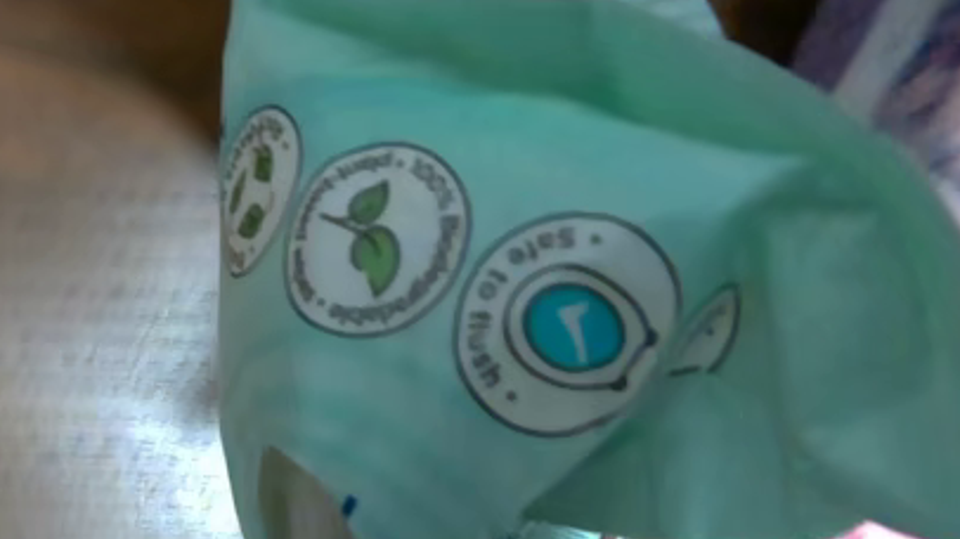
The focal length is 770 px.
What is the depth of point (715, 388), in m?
0.089
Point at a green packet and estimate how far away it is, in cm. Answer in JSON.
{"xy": [615, 310], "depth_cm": 7.5}
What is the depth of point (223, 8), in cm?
9.9
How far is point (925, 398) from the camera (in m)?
0.081
